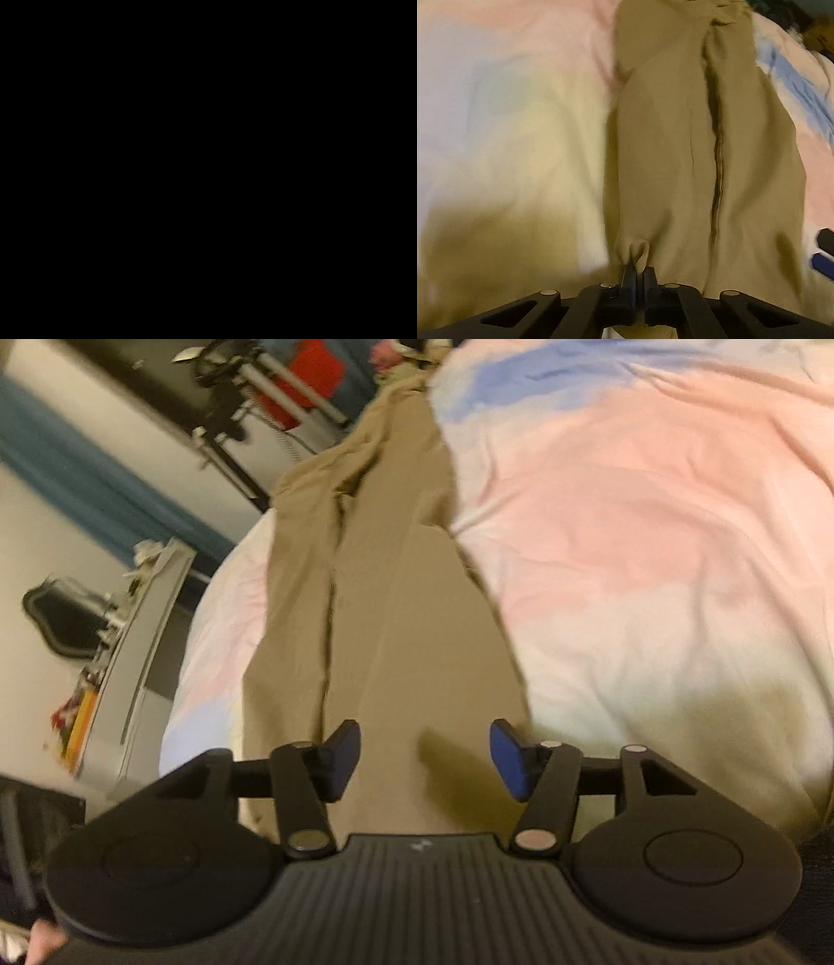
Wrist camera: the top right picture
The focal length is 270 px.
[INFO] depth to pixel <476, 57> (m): 0.176
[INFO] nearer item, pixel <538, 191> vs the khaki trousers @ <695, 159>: pixel <538, 191>
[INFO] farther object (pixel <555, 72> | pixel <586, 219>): pixel <555, 72>
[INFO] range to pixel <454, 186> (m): 0.133
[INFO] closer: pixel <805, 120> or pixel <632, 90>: pixel <632, 90>
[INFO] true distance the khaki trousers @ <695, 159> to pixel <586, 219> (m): 0.099
